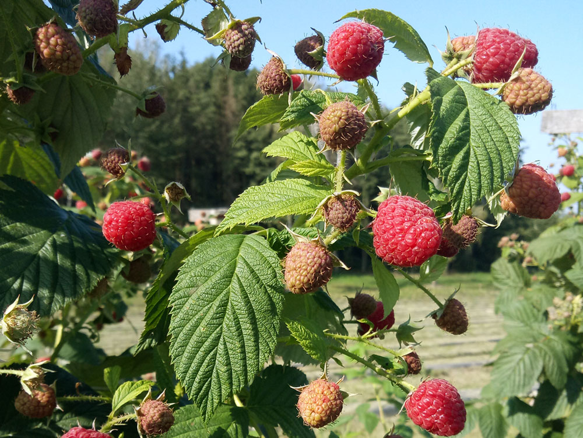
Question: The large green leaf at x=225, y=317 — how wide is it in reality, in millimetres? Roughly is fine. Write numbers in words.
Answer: Thirty-one millimetres

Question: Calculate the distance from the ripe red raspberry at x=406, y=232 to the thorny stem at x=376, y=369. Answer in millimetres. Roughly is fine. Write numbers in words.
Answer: Fifty-three millimetres

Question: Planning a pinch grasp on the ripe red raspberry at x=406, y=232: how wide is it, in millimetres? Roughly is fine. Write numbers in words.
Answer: Nineteen millimetres

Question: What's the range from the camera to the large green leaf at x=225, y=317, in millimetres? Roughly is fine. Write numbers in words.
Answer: Two hundred twenty-two millimetres

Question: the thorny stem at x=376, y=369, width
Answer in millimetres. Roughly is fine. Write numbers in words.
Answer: Two millimetres

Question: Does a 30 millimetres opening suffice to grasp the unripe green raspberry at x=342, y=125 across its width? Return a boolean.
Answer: True

